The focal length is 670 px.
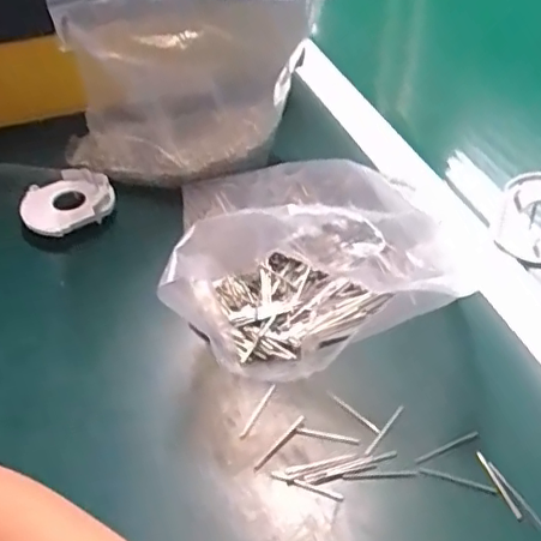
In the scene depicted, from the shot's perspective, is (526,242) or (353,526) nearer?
(353,526)

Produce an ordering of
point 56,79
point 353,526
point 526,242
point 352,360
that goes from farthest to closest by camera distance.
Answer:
point 56,79 > point 526,242 > point 352,360 > point 353,526

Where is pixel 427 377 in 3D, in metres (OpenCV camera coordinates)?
(0.094, 0.064, 0.399)

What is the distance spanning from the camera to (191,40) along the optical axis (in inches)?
18.55

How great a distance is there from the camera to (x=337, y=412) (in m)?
0.397

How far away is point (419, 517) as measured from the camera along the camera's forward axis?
1.152ft

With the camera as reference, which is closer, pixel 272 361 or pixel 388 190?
pixel 272 361

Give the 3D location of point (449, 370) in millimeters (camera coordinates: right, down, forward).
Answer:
(106, 59, 395)

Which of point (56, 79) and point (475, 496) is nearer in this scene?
point (475, 496)

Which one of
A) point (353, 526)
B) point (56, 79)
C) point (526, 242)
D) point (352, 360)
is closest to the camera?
point (353, 526)

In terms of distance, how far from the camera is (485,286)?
0.519m

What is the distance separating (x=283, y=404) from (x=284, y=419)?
12mm

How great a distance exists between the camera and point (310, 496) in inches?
14.13

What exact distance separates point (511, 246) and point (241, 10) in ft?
0.858

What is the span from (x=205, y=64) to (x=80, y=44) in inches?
4.09

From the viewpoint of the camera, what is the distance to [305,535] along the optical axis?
1.128 ft

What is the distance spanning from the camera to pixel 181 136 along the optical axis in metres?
0.562

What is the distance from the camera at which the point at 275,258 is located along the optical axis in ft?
1.541

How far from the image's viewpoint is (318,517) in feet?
1.150

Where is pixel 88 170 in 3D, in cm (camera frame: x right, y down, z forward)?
(-14.4, -7.9, 53.9)

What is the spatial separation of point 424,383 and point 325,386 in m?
0.059

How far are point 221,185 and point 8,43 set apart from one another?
0.203m

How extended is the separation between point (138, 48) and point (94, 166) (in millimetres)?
131
